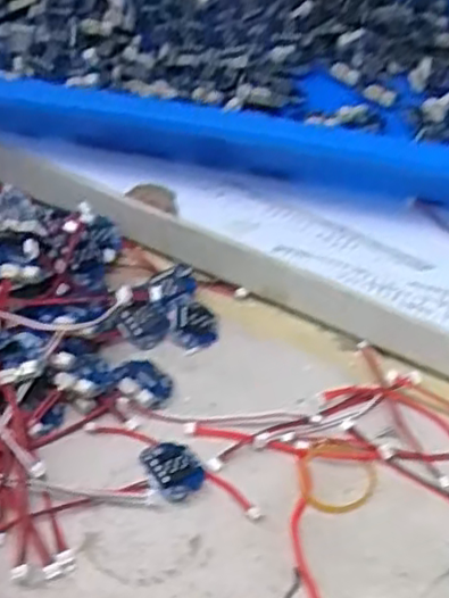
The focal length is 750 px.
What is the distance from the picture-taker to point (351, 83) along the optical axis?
487 mm

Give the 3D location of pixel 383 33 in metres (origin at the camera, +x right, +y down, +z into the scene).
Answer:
(0.103, -0.164, 0.533)

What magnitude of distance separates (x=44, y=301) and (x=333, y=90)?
0.740ft

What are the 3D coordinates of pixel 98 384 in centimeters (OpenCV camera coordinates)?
(-5.5, 3.9, 33.3)

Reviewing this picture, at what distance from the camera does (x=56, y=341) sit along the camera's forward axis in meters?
0.33

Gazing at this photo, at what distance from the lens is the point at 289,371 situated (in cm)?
35.1

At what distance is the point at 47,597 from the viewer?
10.32 inches

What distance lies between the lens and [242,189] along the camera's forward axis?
41.4 centimetres

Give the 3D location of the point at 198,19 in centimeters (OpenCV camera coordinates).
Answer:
(-1.5, -16.6, 51.8)

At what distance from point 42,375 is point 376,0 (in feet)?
1.24

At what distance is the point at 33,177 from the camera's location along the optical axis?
0.44 meters

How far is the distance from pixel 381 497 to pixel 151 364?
0.399 ft

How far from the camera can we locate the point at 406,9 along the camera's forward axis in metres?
0.56

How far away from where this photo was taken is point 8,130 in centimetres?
43.8

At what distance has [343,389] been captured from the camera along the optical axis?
340mm
